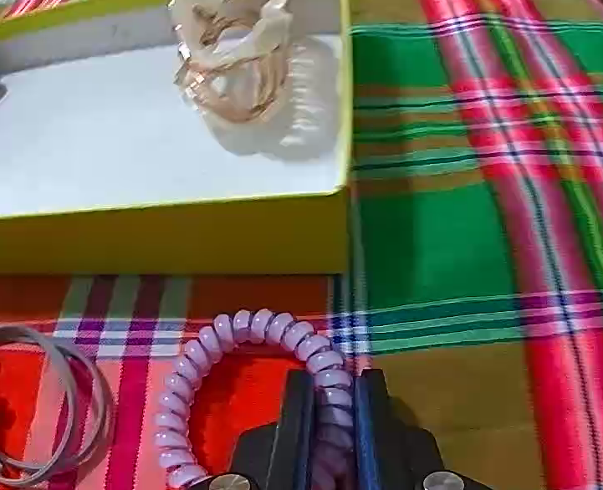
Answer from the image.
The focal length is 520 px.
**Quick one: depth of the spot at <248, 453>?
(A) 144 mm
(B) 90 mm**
(B)

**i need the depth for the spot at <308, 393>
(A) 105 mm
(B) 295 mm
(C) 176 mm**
(A)

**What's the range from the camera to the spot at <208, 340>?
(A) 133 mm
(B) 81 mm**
(A)

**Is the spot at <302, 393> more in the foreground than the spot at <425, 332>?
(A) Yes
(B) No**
(A)

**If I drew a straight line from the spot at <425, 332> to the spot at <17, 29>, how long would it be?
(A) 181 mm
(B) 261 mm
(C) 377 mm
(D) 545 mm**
(B)

